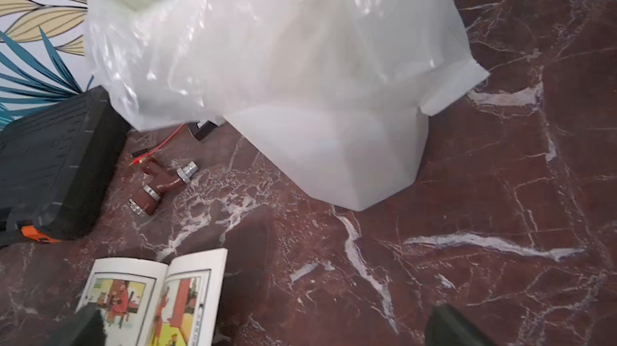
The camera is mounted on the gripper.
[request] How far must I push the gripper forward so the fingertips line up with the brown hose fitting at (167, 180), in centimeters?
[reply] 35.7 cm
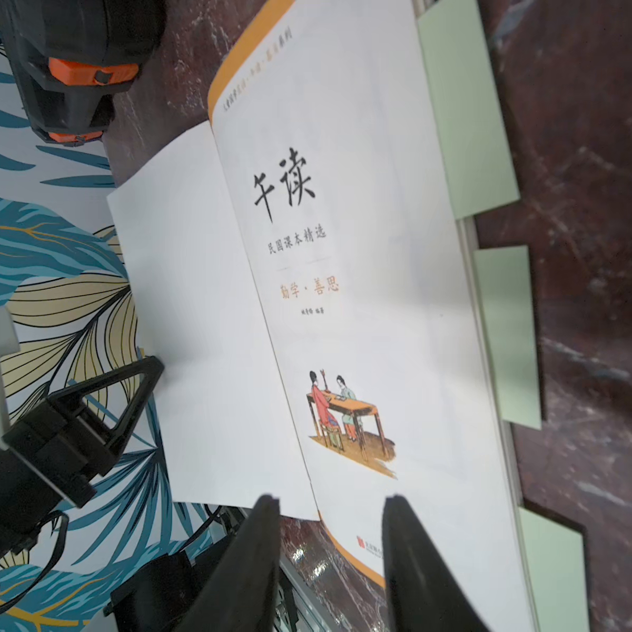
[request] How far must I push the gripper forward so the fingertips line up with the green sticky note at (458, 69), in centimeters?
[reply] 5.1 cm
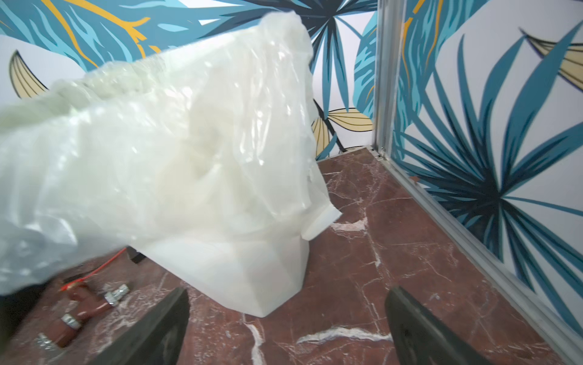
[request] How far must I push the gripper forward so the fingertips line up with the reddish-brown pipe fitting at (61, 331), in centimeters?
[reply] 11.2 cm
